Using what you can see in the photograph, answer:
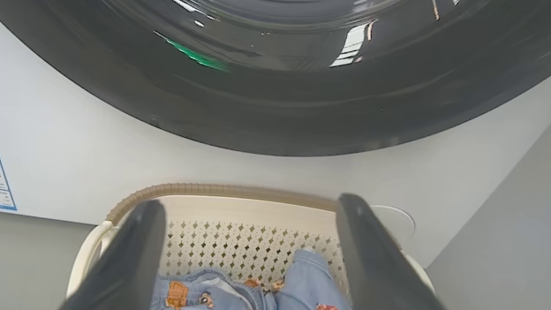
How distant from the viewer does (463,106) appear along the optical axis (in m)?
0.338

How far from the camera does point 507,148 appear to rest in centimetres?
43.0

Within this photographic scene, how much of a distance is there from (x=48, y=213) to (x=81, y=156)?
0.114m

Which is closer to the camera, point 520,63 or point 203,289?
point 520,63

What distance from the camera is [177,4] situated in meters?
0.318

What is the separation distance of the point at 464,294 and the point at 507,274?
0.297ft

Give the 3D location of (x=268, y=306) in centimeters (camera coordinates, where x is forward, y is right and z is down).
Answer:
(43.7, -0.7, 14.9)

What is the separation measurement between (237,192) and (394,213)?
181 mm

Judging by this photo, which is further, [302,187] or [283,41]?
[302,187]

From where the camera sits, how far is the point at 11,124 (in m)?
0.394

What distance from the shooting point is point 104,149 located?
0.418 meters

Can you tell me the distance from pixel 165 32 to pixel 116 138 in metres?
0.140

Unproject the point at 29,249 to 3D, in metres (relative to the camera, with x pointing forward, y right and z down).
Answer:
(0.490, -0.278, 0.107)

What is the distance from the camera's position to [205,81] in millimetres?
332

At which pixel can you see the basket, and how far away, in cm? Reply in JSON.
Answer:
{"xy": [227, 190], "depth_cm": 45.2}

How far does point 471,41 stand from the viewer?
1.021 feet

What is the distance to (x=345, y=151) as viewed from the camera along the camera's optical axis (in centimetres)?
37.4
